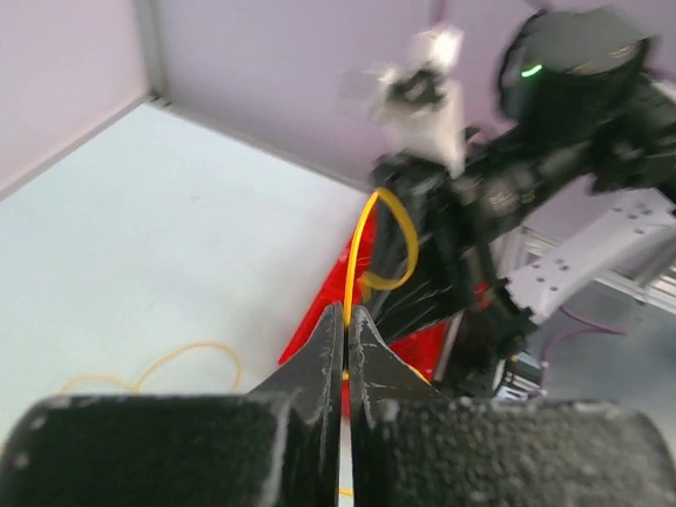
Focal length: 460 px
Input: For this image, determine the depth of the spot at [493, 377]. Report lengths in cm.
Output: 63.4 cm.
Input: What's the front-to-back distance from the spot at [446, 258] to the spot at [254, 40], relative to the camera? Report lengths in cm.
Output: 53.8 cm.
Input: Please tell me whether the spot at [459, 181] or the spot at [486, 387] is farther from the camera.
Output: The spot at [486, 387].
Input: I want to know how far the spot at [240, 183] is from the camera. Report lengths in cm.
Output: 82.3 cm.
